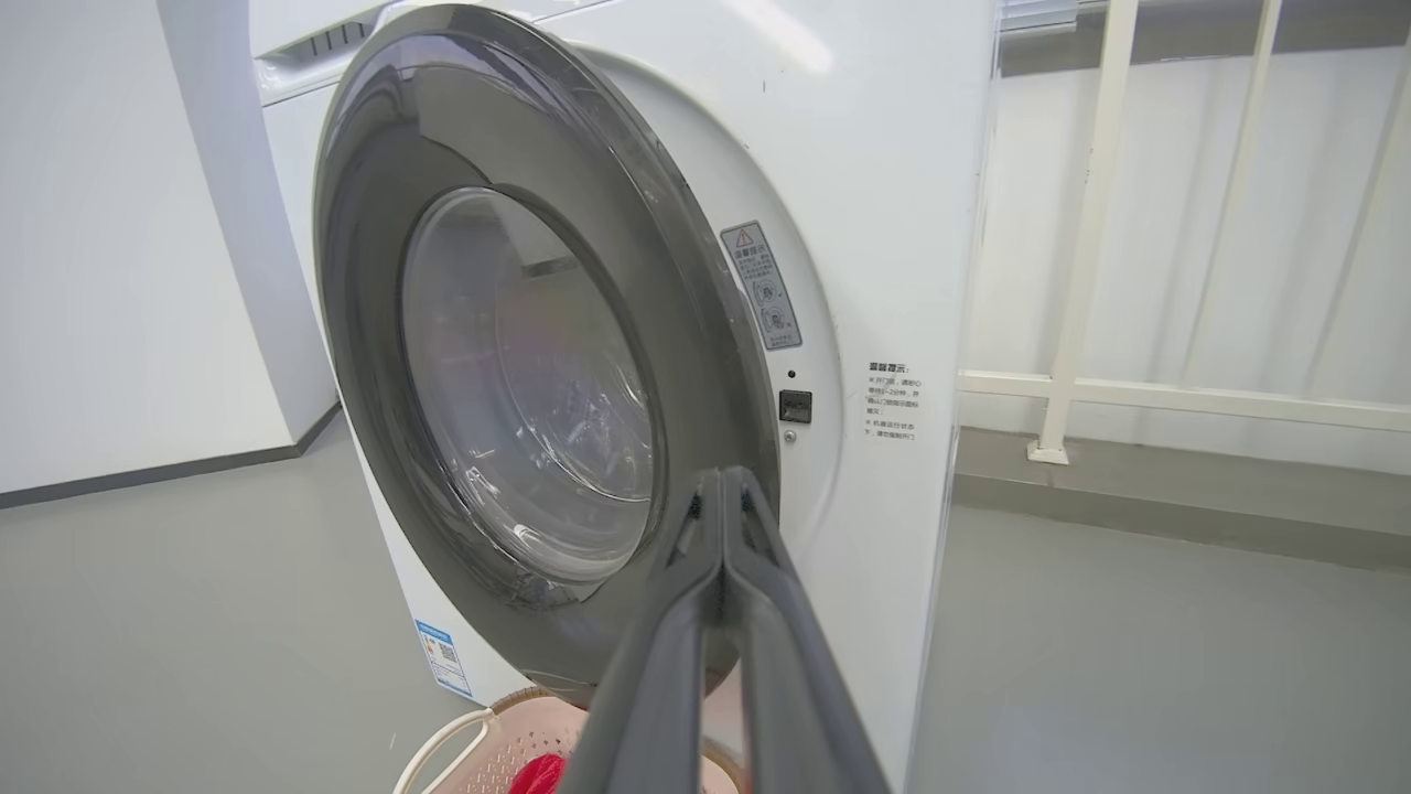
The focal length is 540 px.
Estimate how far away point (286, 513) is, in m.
1.24
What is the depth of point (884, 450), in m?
0.32
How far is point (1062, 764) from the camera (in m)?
0.57
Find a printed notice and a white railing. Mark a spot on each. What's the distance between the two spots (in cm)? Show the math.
Printed notice: at (894, 387), depth ≈ 30.9 cm
White railing: at (1061, 387), depth ≈ 97.5 cm
Difference in the image plane ≈ 54.8 cm
Depth difference = 97.5 − 30.9 = 66.6 cm
Straight-line distance = √(difference in the image plane² + depth difference²) = √(54.8² + 66.6²) = 86.2 cm
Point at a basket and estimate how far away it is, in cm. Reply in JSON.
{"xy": [531, 723], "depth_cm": 54.0}
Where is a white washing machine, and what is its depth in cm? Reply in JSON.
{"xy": [634, 233], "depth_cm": 24.8}
